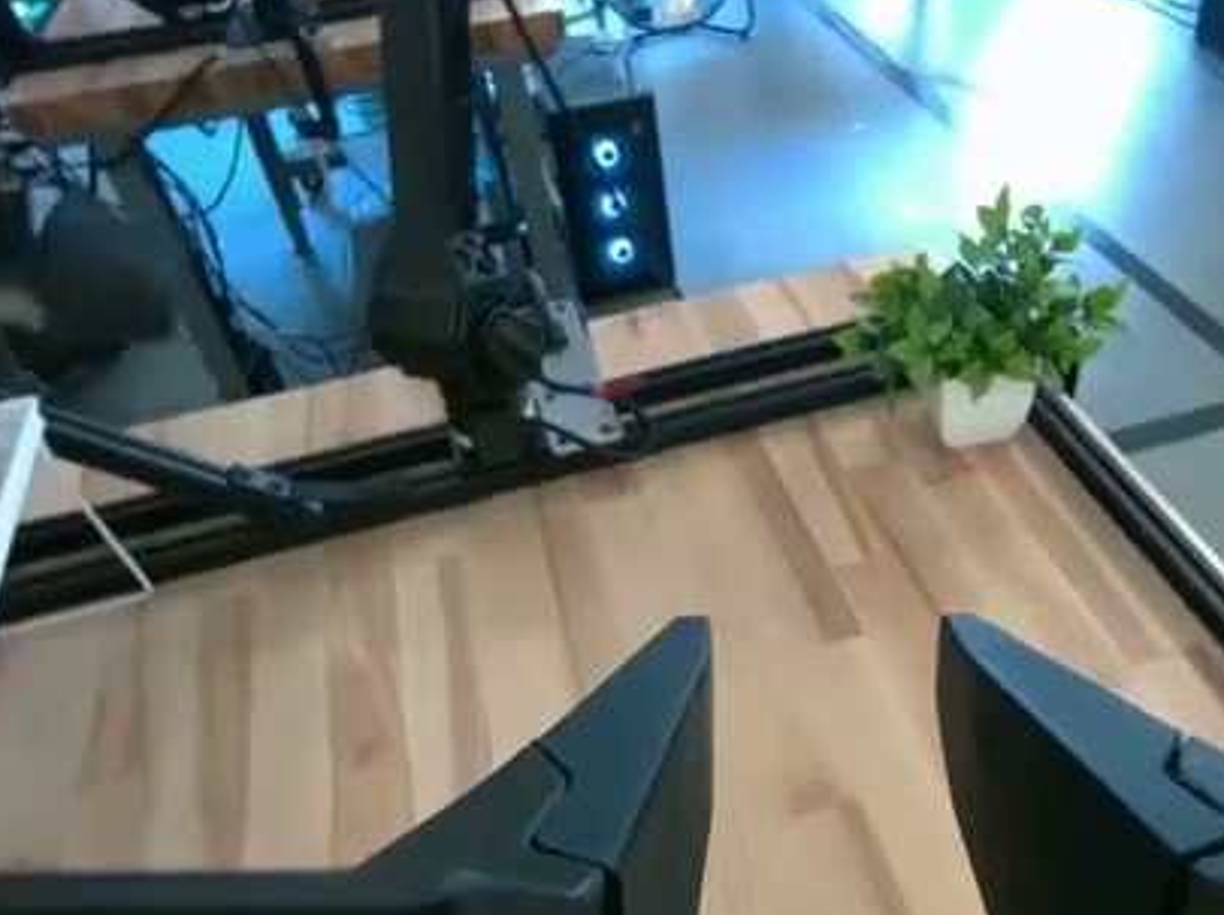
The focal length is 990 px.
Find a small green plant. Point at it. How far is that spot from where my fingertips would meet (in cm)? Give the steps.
Where the fingertips would meet: at (849, 667), depth ≈ 10.9 cm
Small green plant: at (983, 321), depth ≈ 59.5 cm
Ahead = object depth − fingertip depth = 59.5 − 10.9 = 48.6 cm
Right of the fingertips ≈ 12.9 cm
Down from the fingertips ≈ -12.6 cm
Straight-line distance = √(ahead² + right² + down²) = √(48.6² + 12.9² + (-12.6)²) = 51.8 cm
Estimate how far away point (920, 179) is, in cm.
280.9
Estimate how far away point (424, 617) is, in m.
0.609
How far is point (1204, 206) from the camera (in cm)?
261.2
